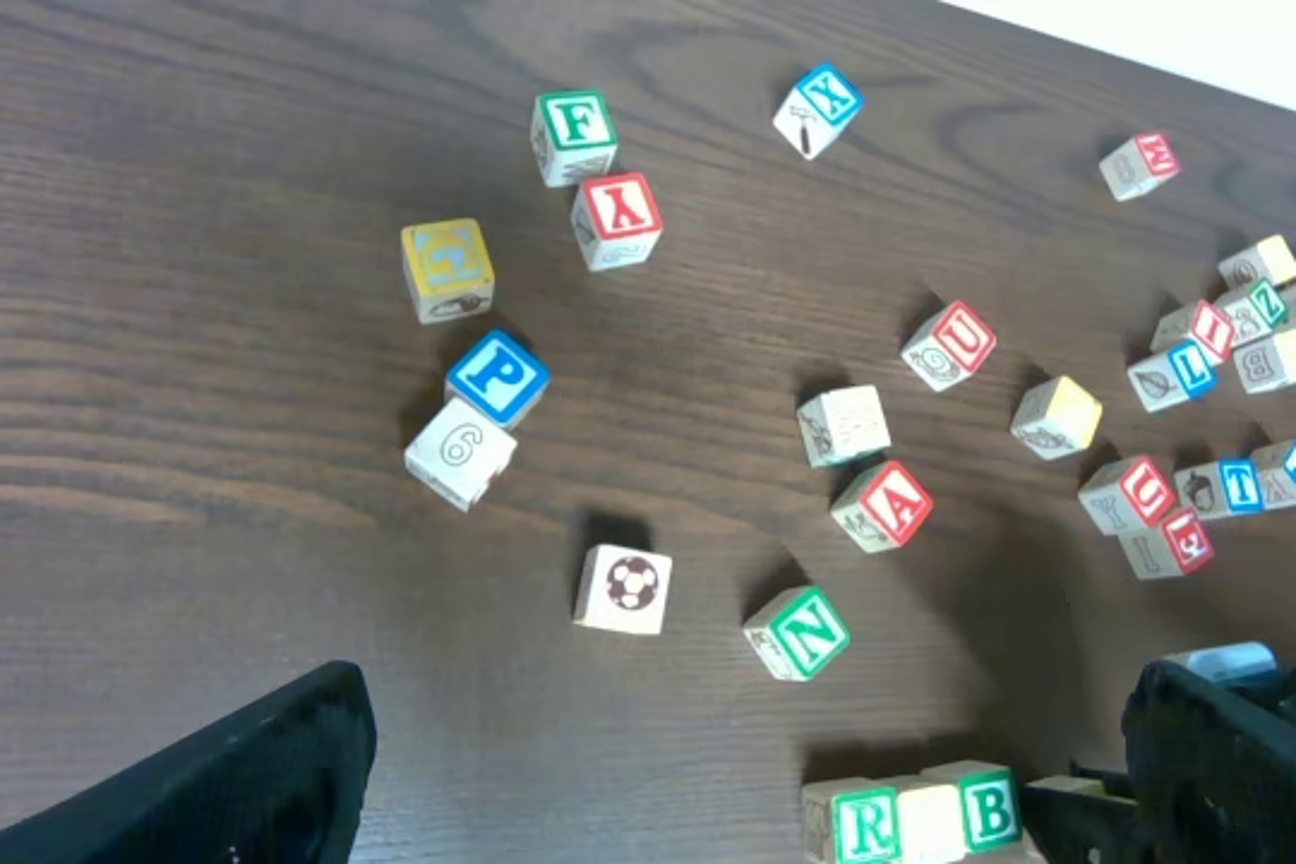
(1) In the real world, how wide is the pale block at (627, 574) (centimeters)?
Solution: 3.4 cm
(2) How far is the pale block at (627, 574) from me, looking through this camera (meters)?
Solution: 0.305 m
